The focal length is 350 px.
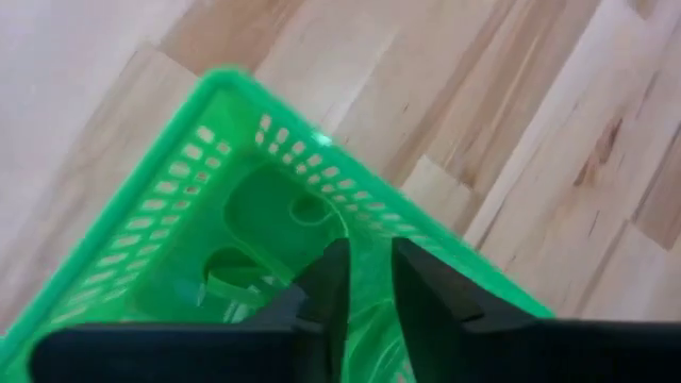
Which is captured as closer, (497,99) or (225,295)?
(225,295)

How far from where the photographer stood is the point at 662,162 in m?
0.211

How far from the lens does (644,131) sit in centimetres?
20.6

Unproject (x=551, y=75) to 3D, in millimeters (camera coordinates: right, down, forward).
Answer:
(116, -66, 189)

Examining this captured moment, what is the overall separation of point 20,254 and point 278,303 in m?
0.140

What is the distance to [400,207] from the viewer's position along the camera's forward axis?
11.5 centimetres

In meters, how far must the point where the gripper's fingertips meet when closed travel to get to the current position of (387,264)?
0.061

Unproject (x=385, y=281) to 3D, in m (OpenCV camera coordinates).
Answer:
(0.021, 0.042, 0.168)

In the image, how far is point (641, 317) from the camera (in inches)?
8.44

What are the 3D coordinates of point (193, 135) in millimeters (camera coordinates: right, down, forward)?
(-46, -18, 105)

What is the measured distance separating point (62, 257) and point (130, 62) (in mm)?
86

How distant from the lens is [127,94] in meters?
0.143

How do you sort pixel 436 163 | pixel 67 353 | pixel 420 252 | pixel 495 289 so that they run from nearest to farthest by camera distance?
pixel 67 353, pixel 420 252, pixel 495 289, pixel 436 163

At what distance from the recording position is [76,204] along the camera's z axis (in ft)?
0.465

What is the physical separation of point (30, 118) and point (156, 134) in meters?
0.047

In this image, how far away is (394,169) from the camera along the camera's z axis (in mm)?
172

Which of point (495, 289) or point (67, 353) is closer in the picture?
point (67, 353)

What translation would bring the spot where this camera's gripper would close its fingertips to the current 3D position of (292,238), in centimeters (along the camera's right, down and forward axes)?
(-3.3, 0.1, 4.8)

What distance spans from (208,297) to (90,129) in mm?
86

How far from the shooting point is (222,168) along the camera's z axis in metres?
0.149

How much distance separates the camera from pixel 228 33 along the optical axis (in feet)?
0.494

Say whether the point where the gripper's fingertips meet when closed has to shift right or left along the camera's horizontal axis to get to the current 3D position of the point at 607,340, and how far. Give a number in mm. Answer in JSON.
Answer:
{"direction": "right", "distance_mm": 17}

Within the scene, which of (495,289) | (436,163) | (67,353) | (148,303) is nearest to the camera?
(67,353)

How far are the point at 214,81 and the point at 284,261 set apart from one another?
3.39 inches

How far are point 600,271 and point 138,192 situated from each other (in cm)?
24.3

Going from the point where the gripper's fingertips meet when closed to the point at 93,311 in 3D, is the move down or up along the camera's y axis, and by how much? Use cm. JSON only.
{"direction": "down", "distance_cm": 2.2}

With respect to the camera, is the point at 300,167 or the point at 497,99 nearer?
the point at 300,167
